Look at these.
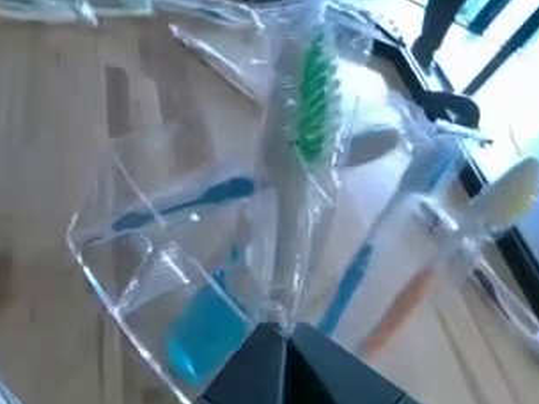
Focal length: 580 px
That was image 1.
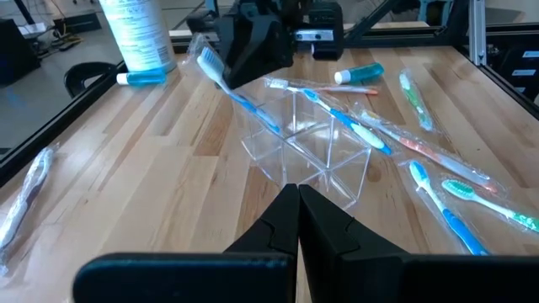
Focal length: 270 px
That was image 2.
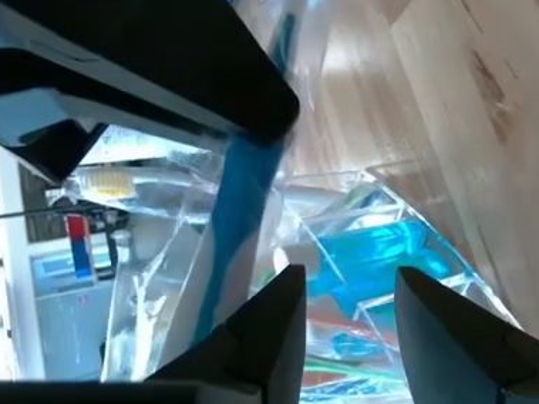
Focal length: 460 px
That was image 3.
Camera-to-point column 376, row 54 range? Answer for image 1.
31.2 inches
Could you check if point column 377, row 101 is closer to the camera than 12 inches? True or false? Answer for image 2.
false
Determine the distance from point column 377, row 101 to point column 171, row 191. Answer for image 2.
13.6 inches
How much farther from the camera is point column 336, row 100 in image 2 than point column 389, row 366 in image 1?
2.5 inches
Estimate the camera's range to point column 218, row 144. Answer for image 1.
18.4 inches
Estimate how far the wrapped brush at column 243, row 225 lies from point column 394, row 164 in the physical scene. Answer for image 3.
9.0 inches
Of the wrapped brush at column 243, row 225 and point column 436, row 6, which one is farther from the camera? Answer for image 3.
point column 436, row 6
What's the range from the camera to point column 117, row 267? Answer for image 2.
1.4 inches
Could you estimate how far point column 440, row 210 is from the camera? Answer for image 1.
22.3 inches
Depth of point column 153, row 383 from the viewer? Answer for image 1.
11.5 inches
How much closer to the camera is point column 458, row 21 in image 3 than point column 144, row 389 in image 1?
2.0 inches
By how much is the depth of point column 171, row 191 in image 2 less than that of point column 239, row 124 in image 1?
6.9 inches
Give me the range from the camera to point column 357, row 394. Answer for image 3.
8.7 inches
